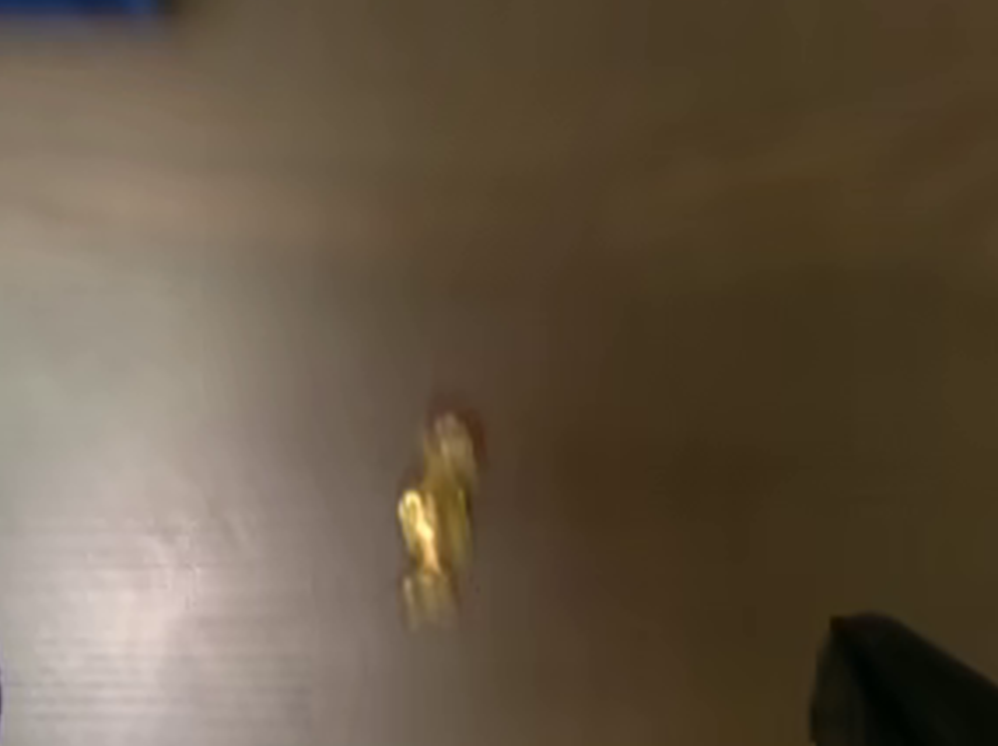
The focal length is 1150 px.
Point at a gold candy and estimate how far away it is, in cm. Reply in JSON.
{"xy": [435, 502], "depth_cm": 34.7}
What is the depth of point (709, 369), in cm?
36.2
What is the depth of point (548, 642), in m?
0.35
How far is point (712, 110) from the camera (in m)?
0.37
